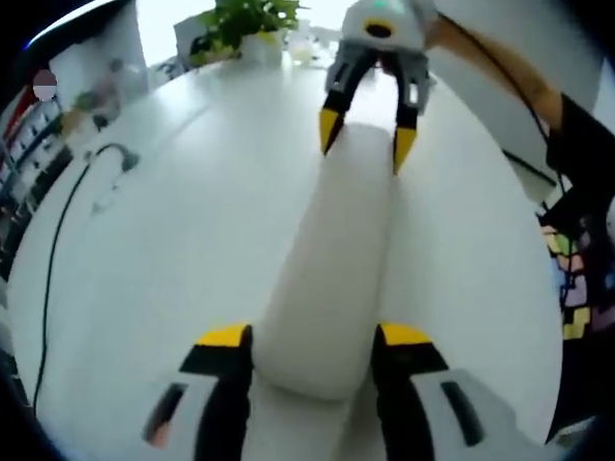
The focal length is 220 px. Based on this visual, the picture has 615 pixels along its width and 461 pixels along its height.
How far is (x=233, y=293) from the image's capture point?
0.443 feet

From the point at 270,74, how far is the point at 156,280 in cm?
57.2

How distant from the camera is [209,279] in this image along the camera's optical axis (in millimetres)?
141

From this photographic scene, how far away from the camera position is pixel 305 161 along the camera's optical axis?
0.214 metres

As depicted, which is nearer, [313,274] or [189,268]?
[313,274]

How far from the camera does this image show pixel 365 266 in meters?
0.108

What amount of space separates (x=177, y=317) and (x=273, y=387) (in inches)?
3.17

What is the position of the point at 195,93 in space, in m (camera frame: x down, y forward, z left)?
(-0.369, 0.442, 0.306)

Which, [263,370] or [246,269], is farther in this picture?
[246,269]

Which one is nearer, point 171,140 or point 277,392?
point 277,392

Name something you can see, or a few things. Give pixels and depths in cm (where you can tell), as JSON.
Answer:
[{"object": "black cable", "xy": [51, 266]}, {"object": "green potted plant", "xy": [248, 17]}, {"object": "white table", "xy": [184, 244], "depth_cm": 15.9}]

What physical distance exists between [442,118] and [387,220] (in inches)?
13.17

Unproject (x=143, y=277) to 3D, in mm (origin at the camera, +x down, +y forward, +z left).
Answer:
(40, 141, 139)

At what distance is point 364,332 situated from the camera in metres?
0.089

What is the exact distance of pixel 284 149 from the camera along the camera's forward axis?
0.230m

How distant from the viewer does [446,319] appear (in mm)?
115

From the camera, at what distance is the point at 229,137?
0.255m

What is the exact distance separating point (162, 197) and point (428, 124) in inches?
15.25
